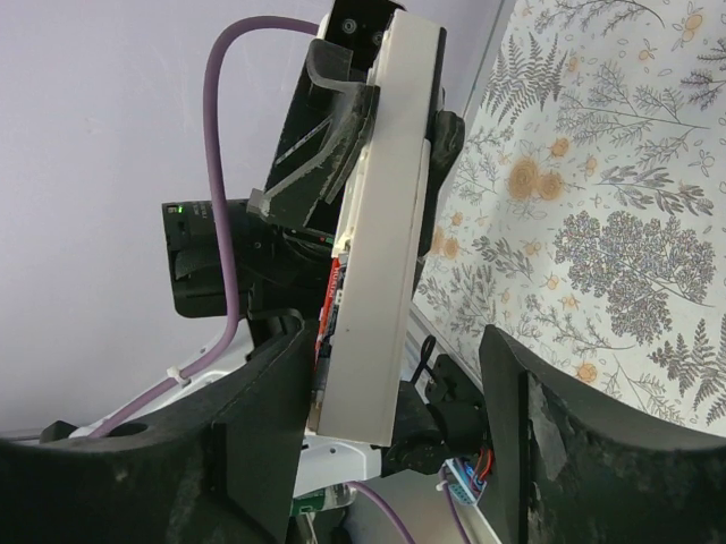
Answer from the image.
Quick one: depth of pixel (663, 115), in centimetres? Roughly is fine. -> 38 centimetres
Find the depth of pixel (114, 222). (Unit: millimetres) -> 609 millimetres
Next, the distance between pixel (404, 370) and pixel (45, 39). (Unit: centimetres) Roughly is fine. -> 56 centimetres
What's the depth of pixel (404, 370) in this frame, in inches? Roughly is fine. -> 28 inches
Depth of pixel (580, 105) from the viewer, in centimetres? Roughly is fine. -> 46 centimetres
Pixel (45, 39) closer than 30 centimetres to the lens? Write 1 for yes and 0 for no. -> 0
